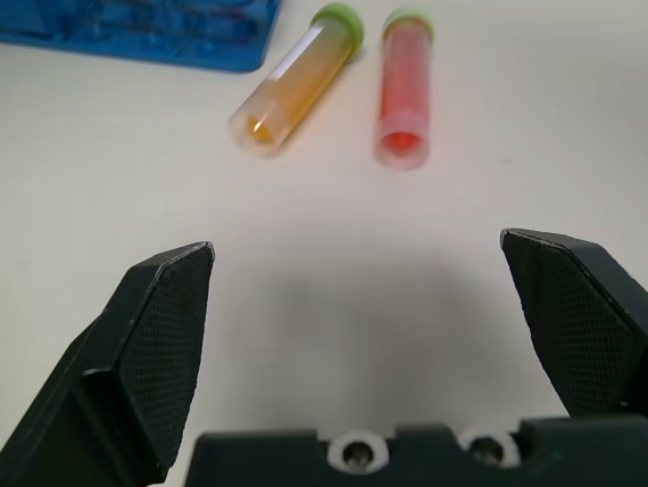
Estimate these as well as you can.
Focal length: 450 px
distance from the yellow tube located at x=298, y=80 to the spot at pixel x=276, y=399 is roughly 164 millimetres
For the spot at pixel x=307, y=413 versus the yellow tube located at x=298, y=80, the deeper object is the yellow tube located at x=298, y=80.
Straight-line distance, the spot at pixel x=287, y=131 to the spot at pixel x=349, y=34: 80 millimetres.
The spot at pixel x=48, y=10 and the spot at pixel x=196, y=337 are 254 millimetres apart.
Measured in 3D, the distance from the spot at pixel x=307, y=413 to the spot at pixel x=155, y=282 is 83 millimetres.
The spot at pixel x=287, y=131 lies at roughly 224 millimetres from the camera.
The spot at pixel x=155, y=282 sits 74 millimetres from the camera.
